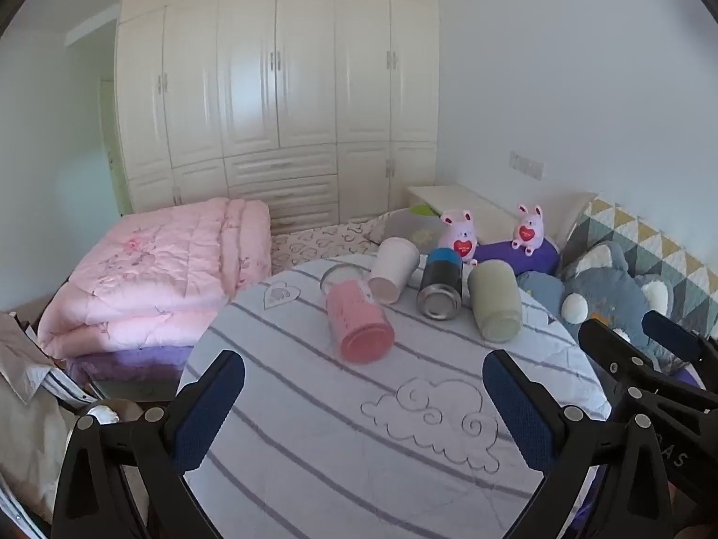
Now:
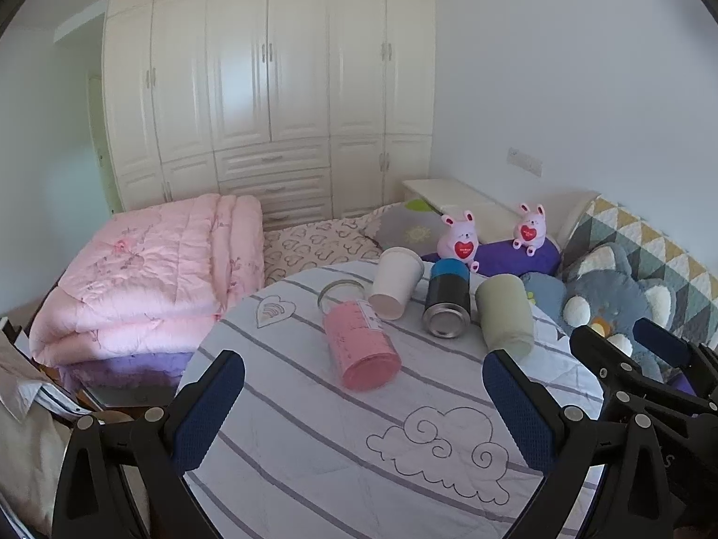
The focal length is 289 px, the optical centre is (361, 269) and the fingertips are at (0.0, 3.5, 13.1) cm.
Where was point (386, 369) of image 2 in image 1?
[380, 342]
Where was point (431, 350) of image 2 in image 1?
[425, 330]
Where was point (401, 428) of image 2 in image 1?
[395, 396]
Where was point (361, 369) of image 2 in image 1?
[357, 339]
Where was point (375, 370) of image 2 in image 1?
[370, 342]
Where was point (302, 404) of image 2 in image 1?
[303, 374]
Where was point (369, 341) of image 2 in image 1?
[365, 315]
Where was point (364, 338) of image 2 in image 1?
[361, 312]
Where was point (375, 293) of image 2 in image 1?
[373, 277]
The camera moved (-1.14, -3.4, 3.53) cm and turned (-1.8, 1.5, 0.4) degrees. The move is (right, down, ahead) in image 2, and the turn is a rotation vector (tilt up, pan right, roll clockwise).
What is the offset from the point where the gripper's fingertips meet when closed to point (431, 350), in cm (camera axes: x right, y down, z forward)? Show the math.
In image 1: (425, 330)
Lens distortion: too large to triangulate
Depth by eye ~ 35.4 cm
Right of the camera ~ 9.0 cm
Down from the camera ~ 10.5 cm
Offset = (right, down, depth) - fingertips = (9.0, 10.5, 35.4) - (0.0, 3.5, 13.1) = (9.0, 7.0, 22.3) cm
Between the fingers? no
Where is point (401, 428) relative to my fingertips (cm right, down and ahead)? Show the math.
In image 1: (395, 396)
Lens distortion: too large to triangulate
Depth by eye ~ 26.3 cm
Right of the camera ~ 4.2 cm
Down from the camera ~ 16.4 cm
Offset = (right, down, depth) - fingertips = (4.2, 16.4, 26.3) - (0.0, 3.5, 13.1) = (4.2, 12.9, 13.2) cm
Between the fingers? no
